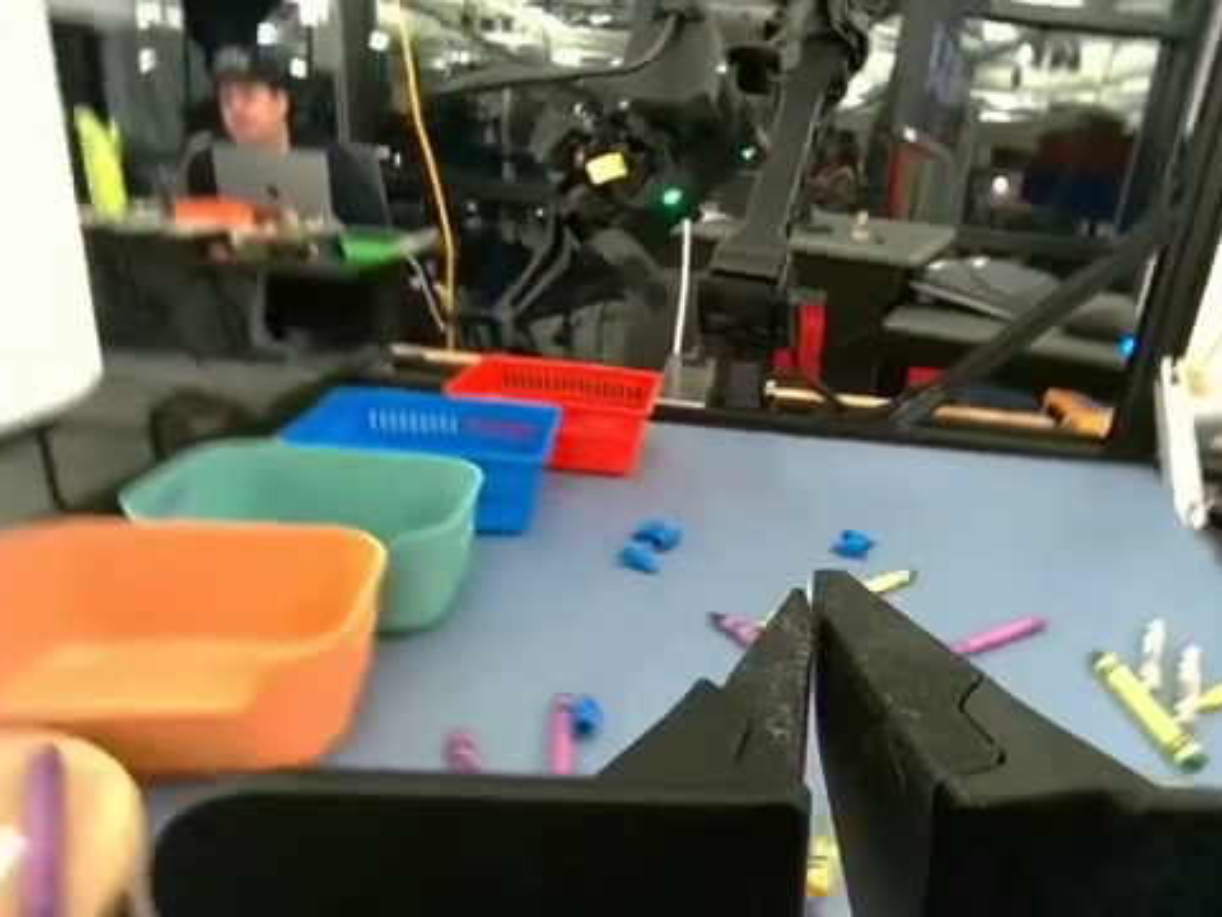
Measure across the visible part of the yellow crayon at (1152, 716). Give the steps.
Real span ~ 8.1 cm
Edge pixels: (1093, 653), (1200, 768)
Apparent span = sqrt((1200 - 1093)**2 + (768 - 653)**2) = 157 px
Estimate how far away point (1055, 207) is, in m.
3.599
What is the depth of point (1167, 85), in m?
3.354
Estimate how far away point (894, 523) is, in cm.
59.1
